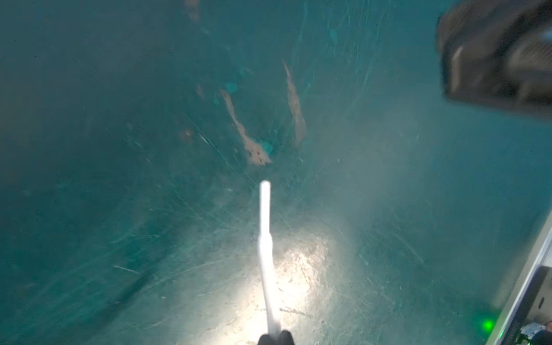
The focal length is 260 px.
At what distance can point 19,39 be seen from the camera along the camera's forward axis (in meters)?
0.147

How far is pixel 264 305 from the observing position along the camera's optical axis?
0.638 ft

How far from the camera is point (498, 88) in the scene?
69 millimetres

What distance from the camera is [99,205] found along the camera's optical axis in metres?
0.159

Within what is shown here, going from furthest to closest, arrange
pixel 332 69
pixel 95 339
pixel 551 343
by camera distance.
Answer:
pixel 551 343 > pixel 332 69 > pixel 95 339

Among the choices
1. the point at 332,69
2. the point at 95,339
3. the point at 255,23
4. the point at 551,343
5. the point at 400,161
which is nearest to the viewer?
the point at 95,339

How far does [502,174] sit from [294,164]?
0.264 metres

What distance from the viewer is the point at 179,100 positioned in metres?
0.176

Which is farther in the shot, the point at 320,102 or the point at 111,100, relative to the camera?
the point at 320,102

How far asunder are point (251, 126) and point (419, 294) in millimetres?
221

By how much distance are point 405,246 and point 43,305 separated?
10.84 inches

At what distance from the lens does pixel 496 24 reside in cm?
6.5

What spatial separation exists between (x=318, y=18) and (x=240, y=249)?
0.179 m

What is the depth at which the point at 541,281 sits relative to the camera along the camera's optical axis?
0.316 m

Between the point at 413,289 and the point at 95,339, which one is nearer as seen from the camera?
the point at 95,339

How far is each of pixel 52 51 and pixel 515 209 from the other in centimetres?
45.2

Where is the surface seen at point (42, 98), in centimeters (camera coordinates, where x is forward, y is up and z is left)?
(15.0, 3.9, 13.1)

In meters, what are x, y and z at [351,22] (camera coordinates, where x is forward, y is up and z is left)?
(0.227, 0.116, -0.063)

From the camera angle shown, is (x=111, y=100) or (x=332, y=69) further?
(x=332, y=69)

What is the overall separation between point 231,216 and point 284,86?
99 mm

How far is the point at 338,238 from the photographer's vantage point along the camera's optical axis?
0.219 meters

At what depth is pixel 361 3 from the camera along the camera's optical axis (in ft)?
0.757

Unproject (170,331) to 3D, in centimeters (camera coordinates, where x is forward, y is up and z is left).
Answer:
(17.1, -9.9, 7.0)
